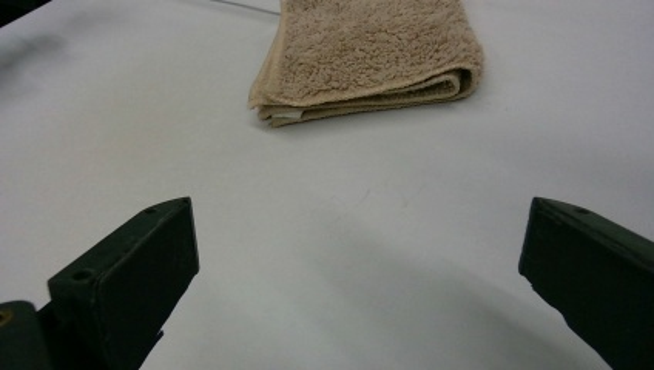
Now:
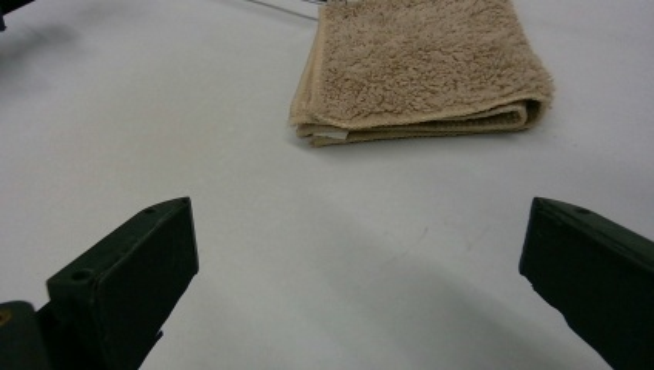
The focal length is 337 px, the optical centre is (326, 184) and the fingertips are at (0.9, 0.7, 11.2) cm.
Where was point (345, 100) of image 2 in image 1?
[298, 82]
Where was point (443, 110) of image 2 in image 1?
[384, 83]
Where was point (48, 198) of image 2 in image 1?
[37, 192]
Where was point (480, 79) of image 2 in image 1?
[420, 55]
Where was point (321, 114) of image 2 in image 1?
[275, 95]
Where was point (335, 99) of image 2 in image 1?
[290, 82]
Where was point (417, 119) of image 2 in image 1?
[360, 93]
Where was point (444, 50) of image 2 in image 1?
[390, 31]
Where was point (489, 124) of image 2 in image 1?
[428, 94]
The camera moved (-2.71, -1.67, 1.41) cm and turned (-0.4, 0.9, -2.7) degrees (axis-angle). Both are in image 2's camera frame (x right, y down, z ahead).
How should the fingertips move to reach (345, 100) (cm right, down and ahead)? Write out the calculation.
Same point in image 1: (298, 82)
Lens distortion: small
Corrected for the turn = (298, 82) rotated by (0.4, -0.9, 2.7) degrees = (298, 78)
Parallax in x = 298 − 345 = -47 px
Pixels from centre = 298 − 326 = -28 px
Depth = (focal length × move right − pixels from centre × move ahead) ÷ parallax = (337 × (-2.71) − (-28) × 1.41) ÷ (-47) = (-913.27 − (-39.48)) ÷ (-47) = -873.79 ÷ (-47) = 18.6 cm
Right of the camera = (x − centre x) × depth ÷ focal length = (345 − 326) × 18.6 ÷ 337 = 1.0 cm
Down from the camera = (y − centre y) × depth ÷ focal length = (100 − 184) × 18.6 ÷ 337 = -4.6 cm
From the fingertips = (right, down, depth) − fingertips = (1.0, -4.6, 18.6) − (0.9, 0.7, 11.2) = (0.1, -5.3, 7.4) cm
Between the fingers? no
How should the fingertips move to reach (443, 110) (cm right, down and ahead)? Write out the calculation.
Same point in image 1: (384, 83)
Lens distortion: small
Corrected for the turn = (384, 83) rotated by (0.4, -0.9, 2.7) degrees = (383, 83)
Parallax in x = 383 − 443 = -60 px
Pixels from centre = 383 − 326 = 57 px
Depth = (focal length × move right − pixels from centre × move ahead) ÷ parallax = (337 × (-2.71) − 57 × 1.41) ÷ (-60) = (-913.27 − 80.37) ÷ (-60) = -993.64 ÷ (-60) = 16.6 cm
Right of the camera = (x − centre x) × depth ÷ focal length = (443 − 326) × 16.6 ÷ 337 = 5.8 cm
Down from the camera = (y − centre y) × depth ÷ focal length = (110 − 184) × 16.6 ÷ 337 = -3.6 cm
From the fingertips = (right, down, depth) − fingertips = (5.8, -3.6, 16.6) − (0.9, 0.7, 11.2) = (4.9, -4.3, 5.4) cm
Between the fingers? no
